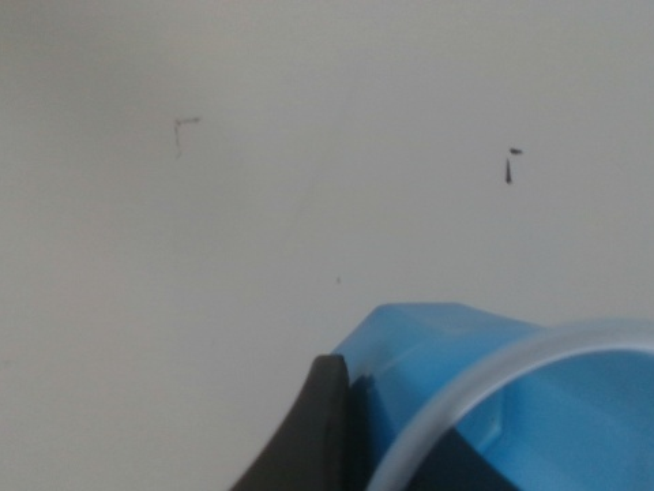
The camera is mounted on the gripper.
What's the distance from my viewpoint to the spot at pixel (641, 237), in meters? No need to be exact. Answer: Looks like 0.23 m.
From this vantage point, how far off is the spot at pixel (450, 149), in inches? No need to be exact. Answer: 9 in, roughly.
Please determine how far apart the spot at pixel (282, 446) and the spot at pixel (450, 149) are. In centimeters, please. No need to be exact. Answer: Close to 16 cm.
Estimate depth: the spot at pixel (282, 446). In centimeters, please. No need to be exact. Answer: That's 8 cm.
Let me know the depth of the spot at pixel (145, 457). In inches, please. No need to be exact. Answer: 8 in.
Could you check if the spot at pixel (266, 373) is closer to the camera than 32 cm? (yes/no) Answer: yes
